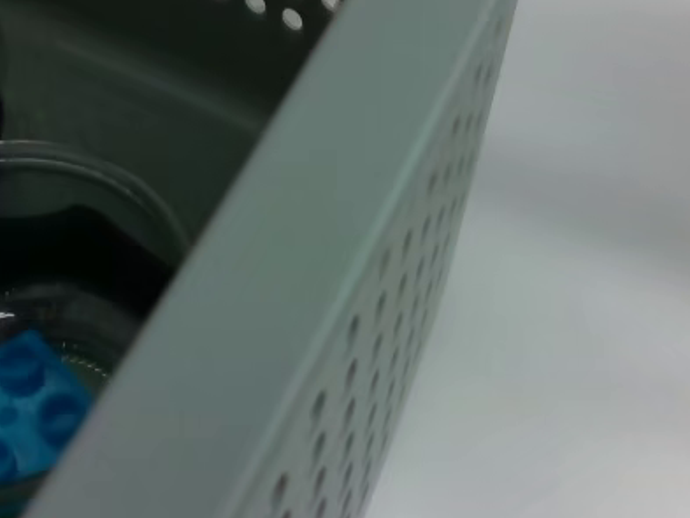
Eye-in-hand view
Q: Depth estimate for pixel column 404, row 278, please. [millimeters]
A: ~146 mm.
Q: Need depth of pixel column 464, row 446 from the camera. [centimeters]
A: ~22.7 cm.
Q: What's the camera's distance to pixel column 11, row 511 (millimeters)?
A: ~167 mm.
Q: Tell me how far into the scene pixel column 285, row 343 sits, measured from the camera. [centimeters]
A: ~6.7 cm.
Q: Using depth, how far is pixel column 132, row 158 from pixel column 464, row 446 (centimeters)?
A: ~10.7 cm.
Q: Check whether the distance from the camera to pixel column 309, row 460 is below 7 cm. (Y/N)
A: N.
